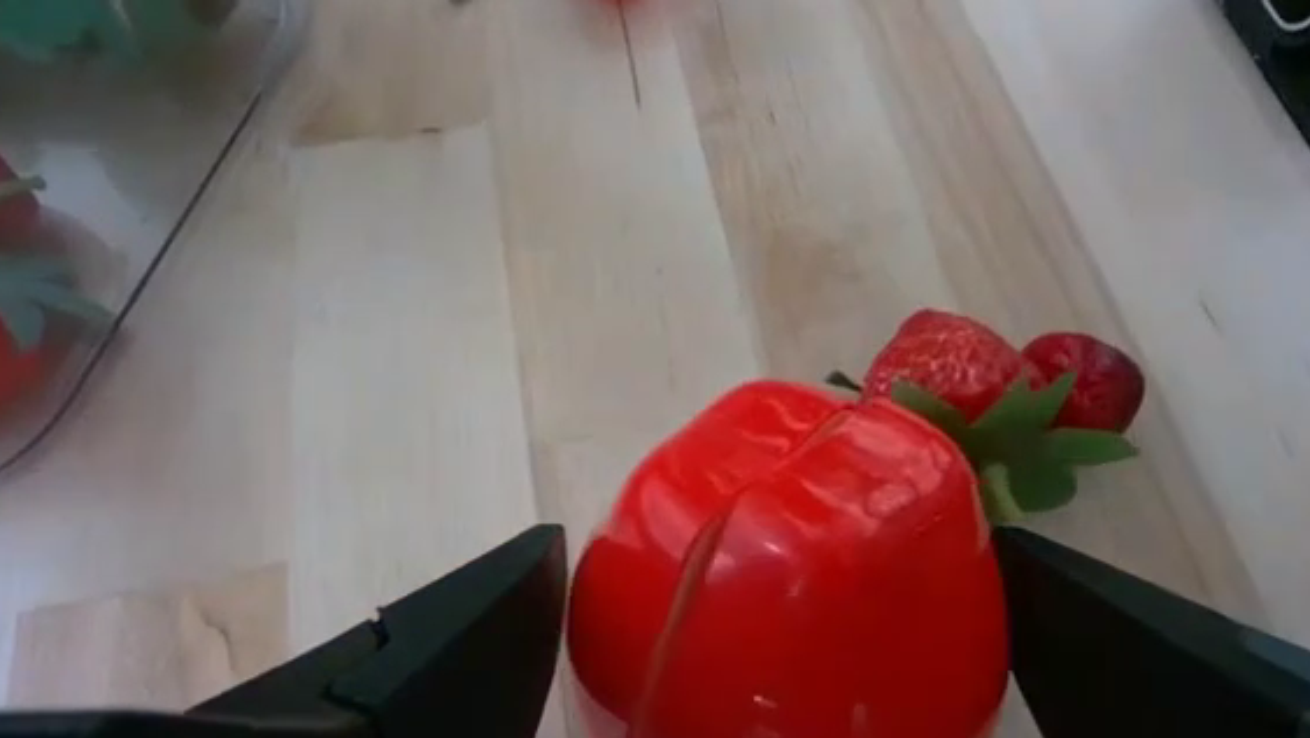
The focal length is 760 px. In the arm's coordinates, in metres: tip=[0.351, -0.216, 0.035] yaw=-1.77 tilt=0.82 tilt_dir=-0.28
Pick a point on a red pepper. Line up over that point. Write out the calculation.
Red pepper: at (789, 611)
Going straight down, the gripper lands at: (780, 557)
Gap right in the image ~ -0.004 m
Gap up in the image ~ -0.014 m
Image right, in the arm's axes = (cos(yaw), sin(yaw)) = (cos(-1.77), sin(-1.77)) = (-0.198, -0.980)
Image up, in the arm's axes = (-sin(yaw), cos(yaw)) = (0.980, -0.198)
Move = gap right * image right + gap up * image up = -0.004 * (-0.198, -0.980) + (-0.014) * (0.980, -0.198) = (-0.013, 0.007) m
New position = tip + move = (0.351, -0.216) + (-0.013, 0.007) = (0.338, -0.209) m
Distance to move = sqrt((-0.013)**2 + 0.007**2) = 0.015 m
Lined up before the move (within 0.02 m)? 0.015 < 0.02, so yes
